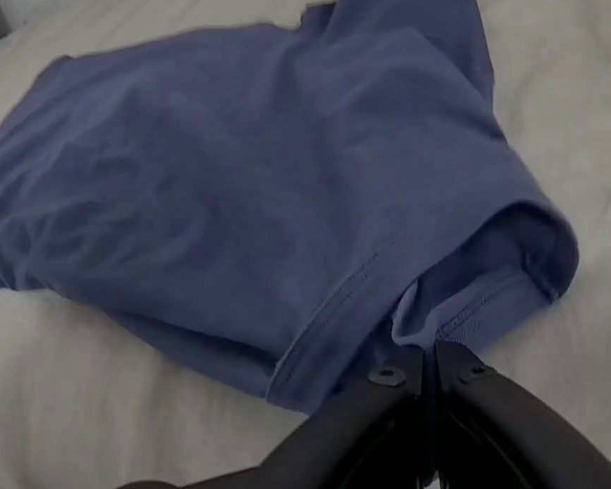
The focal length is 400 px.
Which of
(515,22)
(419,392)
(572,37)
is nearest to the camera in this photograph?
(419,392)

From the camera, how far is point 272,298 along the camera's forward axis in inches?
6.70

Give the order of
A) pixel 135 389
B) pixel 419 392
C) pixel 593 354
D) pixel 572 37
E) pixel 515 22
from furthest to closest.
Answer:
pixel 515 22 > pixel 572 37 > pixel 135 389 > pixel 593 354 > pixel 419 392

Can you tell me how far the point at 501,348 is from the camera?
129 millimetres

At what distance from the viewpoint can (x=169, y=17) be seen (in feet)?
1.506

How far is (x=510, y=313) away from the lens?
0.418 ft

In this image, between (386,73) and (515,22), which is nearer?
(386,73)

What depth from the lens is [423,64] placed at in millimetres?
187

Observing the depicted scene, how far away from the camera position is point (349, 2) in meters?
0.267

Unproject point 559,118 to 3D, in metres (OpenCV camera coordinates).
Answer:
(0.130, -0.064, 0.171)

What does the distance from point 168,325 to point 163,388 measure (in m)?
0.029

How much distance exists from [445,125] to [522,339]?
0.100m

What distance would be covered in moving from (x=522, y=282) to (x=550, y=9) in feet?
0.776

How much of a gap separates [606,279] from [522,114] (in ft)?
0.342

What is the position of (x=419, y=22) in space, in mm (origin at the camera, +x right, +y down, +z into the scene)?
(69, -146, 229)

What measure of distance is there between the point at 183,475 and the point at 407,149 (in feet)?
0.557

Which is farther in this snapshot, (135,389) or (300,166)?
(300,166)

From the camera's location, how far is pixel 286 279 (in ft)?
0.566

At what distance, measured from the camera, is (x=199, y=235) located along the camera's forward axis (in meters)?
0.200

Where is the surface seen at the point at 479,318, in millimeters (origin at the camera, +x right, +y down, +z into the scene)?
(57, 27, 127)

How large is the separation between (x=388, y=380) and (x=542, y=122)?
0.164 metres

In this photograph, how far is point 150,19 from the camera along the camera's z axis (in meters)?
0.486

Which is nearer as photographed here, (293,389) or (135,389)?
(293,389)
